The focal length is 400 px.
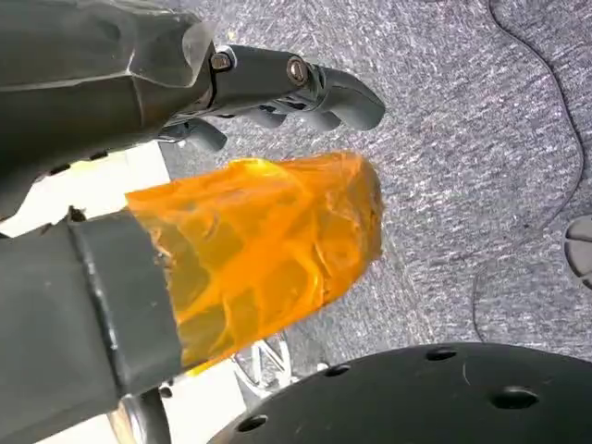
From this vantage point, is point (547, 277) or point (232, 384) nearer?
point (547, 277)

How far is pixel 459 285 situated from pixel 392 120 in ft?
0.982

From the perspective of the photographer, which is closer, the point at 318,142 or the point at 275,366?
the point at 318,142

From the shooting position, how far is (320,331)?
956mm

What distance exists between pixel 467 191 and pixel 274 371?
31.14 inches

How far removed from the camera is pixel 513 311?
0.625 m

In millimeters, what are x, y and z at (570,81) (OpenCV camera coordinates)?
(337, -172, 507)

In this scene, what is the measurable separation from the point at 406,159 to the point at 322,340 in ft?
1.619

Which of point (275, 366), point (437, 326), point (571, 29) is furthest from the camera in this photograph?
point (275, 366)

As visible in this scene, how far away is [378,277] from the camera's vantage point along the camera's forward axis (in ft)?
2.606

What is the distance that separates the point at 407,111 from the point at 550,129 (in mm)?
209

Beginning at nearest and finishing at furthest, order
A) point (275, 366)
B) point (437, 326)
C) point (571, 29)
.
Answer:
point (571, 29), point (437, 326), point (275, 366)

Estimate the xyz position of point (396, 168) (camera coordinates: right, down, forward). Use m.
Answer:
(0.174, -0.093, 0.708)

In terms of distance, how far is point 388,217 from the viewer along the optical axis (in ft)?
2.439

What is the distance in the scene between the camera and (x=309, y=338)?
99.3 centimetres

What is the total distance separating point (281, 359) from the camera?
1119 mm

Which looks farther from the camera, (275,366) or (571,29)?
(275,366)

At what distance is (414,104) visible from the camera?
0.656 m

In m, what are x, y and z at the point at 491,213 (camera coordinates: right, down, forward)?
(0.292, -0.013, 0.611)

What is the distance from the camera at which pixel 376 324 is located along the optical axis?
2.710ft

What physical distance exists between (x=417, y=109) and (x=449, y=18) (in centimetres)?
13.3

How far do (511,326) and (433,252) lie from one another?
0.528 ft

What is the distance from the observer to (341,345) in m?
0.918
